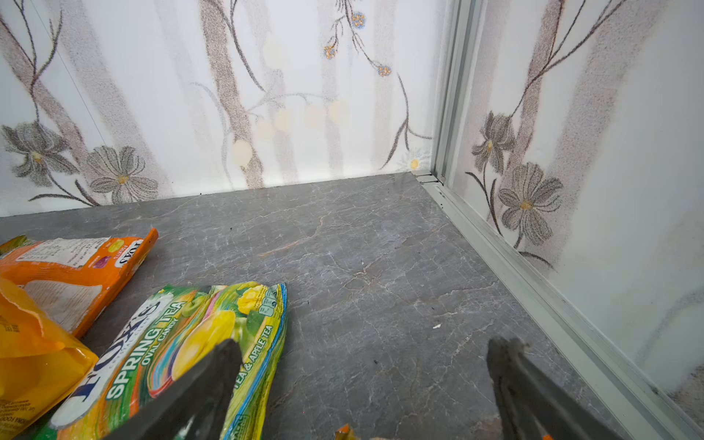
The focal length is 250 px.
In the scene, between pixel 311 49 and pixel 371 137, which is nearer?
pixel 311 49

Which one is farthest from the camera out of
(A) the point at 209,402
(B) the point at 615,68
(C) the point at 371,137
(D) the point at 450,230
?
(C) the point at 371,137

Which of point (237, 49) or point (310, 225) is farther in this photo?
point (237, 49)

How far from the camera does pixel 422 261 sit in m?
0.303

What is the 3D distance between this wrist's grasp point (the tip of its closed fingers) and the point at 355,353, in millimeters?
137

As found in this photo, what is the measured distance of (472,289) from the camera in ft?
0.880

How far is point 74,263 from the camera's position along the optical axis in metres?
0.267

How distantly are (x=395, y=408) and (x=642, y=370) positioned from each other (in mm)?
249

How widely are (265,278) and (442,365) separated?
19.8 cm

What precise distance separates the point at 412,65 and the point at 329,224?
314mm

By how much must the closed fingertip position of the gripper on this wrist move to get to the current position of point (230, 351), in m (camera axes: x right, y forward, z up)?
(-0.044, -0.009, 0.005)

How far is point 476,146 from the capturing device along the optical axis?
441 mm

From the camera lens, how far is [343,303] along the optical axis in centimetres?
25.6

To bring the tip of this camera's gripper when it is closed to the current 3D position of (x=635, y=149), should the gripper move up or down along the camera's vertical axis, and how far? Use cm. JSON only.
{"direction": "up", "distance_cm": 10.4}

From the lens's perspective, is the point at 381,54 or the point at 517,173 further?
the point at 381,54

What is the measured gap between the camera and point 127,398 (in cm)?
16.1

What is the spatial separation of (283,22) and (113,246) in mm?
370

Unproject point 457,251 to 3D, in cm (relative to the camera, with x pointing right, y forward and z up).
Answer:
(12.1, 31.5, -4.7)

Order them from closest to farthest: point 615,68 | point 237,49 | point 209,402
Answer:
point 209,402, point 615,68, point 237,49

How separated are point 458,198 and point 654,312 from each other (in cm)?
28.0

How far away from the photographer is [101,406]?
0.521 ft

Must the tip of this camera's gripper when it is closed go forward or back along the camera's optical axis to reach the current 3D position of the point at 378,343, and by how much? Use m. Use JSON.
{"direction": "forward", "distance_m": 0.128}

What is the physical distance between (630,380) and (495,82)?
1.181 feet

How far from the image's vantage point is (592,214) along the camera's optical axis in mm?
269

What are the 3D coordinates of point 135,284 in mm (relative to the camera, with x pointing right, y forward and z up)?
(-252, 277, -76)

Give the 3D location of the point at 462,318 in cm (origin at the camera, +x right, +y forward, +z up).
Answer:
(9.7, 24.1, -9.6)

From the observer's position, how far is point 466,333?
229 mm
